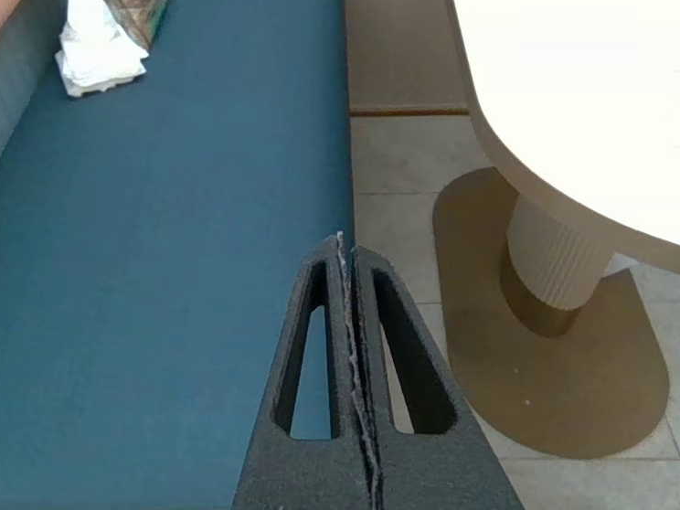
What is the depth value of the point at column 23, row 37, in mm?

854 millimeters

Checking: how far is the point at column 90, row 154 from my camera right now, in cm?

77.9 centimeters

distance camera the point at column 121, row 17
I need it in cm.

93.8 centimeters

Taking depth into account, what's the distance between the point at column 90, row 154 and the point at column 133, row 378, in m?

0.368 meters

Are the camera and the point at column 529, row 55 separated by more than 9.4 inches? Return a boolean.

True

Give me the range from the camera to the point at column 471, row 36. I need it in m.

0.454 meters

